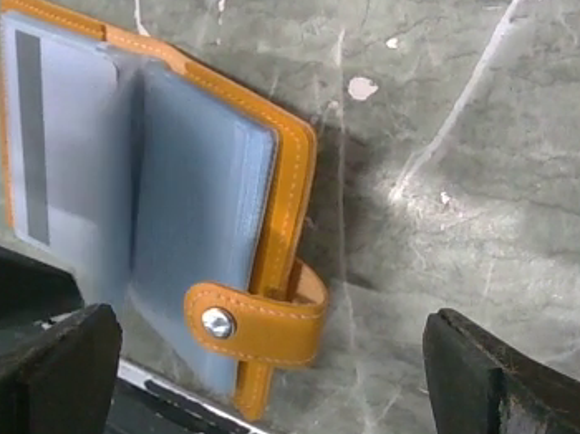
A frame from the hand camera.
**In the camera view, is neither 'the gripper is left of the dark rectangle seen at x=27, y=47' nor 'the dark rectangle is right of the gripper' false?
[A] yes
[B] no**
[B]

**To remove the dark rectangle from the shot by discarding one half, left or right, which half goes?
[A] left
[B] right**
[A]

**To centre the card holder seen at x=156, y=176, which direction would be counterproductive to pan, right or left?
[A] right
[B] left**
[A]

**Would the part of the card holder seen at x=156, y=176 be in the half of this photo touching the neighbouring image if the neighbour went on the right?
[A] yes
[B] no**
[B]

